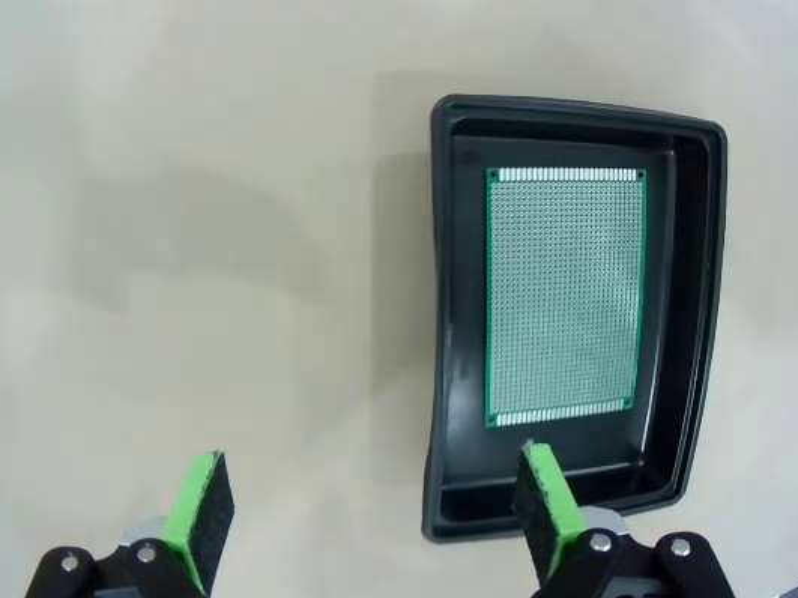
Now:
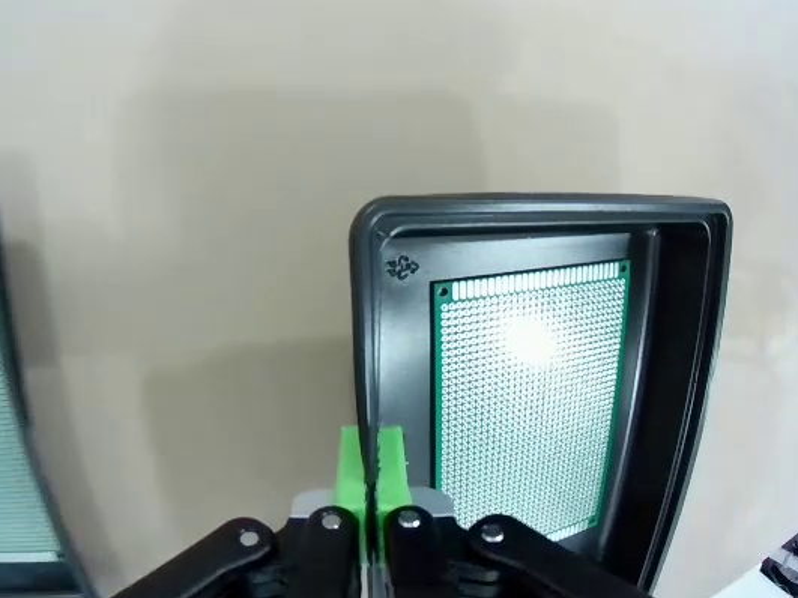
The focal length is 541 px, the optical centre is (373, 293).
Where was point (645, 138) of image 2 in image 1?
[362, 52]
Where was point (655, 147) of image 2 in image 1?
[383, 62]
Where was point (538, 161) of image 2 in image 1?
[192, 97]
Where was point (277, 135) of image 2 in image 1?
out of view
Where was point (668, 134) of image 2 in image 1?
[407, 43]
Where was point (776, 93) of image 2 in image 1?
out of view
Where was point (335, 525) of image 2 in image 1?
on the gripper
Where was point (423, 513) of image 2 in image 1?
on the gripper
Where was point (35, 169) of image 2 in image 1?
out of view
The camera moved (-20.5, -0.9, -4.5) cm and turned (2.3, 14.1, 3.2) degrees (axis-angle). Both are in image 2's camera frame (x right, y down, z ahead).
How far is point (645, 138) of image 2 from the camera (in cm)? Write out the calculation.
In image 1: (362, 52)
Lens distortion: too large to triangulate
Estimated depth ~ 25.3 cm
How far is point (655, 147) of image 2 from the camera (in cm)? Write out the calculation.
In image 1: (383, 62)
Lens distortion: too large to triangulate
Estimated depth ~ 25.6 cm
